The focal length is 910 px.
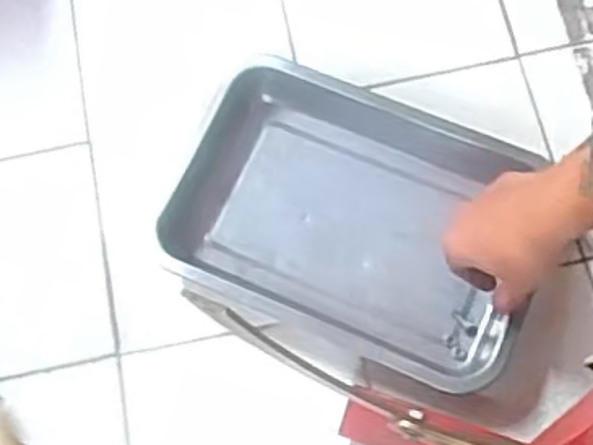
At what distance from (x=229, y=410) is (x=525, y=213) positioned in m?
0.312

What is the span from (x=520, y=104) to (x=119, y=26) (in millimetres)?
408

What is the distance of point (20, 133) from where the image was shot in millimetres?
894

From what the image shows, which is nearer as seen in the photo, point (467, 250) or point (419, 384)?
point (467, 250)

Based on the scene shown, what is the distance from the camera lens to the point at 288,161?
32.84 inches

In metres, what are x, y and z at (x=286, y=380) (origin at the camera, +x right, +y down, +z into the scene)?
(-0.008, 0.133, 0.765)

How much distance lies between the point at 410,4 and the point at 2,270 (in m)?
0.459

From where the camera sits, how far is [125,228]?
2.745 feet

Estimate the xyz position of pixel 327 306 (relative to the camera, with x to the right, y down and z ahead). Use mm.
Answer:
(26, 71, 776)

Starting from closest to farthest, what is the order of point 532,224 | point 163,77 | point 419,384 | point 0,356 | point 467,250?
point 532,224 < point 467,250 < point 419,384 < point 0,356 < point 163,77

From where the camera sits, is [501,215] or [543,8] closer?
[501,215]

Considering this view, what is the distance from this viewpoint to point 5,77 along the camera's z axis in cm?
92.9

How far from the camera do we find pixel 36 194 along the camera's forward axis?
2.842 ft

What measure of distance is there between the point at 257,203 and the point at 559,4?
0.351 meters

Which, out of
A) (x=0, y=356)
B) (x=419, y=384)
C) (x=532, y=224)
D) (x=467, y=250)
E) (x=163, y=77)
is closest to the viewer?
(x=532, y=224)

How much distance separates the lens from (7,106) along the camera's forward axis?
2.988 feet

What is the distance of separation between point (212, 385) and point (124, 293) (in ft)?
0.394

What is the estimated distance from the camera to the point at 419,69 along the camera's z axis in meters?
0.863

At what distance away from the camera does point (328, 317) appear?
770mm

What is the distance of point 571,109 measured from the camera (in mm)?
822

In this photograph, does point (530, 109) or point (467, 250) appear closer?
point (467, 250)

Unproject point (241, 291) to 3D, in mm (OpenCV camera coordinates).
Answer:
(-46, 57, 751)

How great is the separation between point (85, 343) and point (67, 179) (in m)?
0.165
